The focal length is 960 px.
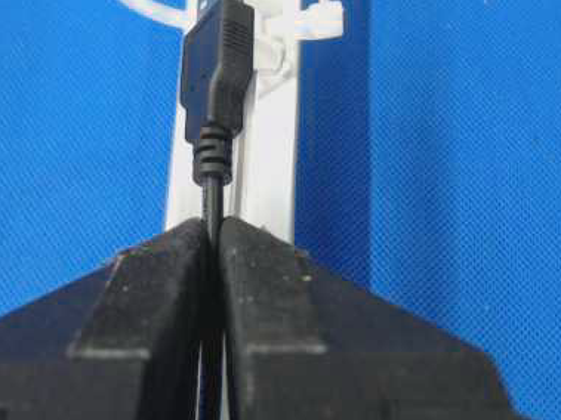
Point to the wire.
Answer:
[212,82]

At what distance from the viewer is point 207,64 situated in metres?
0.15

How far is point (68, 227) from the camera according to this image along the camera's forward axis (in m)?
0.24

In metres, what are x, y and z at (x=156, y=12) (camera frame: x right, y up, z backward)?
(-0.029, 0.046, -0.222)

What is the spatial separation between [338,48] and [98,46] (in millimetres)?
66

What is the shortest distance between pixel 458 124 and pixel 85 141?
0.325ft

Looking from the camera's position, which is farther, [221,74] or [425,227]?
[425,227]

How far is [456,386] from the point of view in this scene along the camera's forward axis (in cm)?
8.3

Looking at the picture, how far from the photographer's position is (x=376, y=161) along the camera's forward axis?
0.25 m

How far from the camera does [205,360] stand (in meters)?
0.13

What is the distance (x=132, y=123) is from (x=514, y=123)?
0.10 metres

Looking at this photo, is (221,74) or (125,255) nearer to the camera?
(125,255)

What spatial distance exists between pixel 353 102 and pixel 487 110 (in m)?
0.04

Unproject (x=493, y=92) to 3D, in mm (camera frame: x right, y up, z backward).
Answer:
(58, 32, -266)

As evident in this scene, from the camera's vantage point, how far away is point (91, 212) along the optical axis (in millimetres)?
241

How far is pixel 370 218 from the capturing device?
0.25 meters

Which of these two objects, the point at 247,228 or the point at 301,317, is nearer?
the point at 301,317

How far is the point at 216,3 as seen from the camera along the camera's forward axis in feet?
0.50
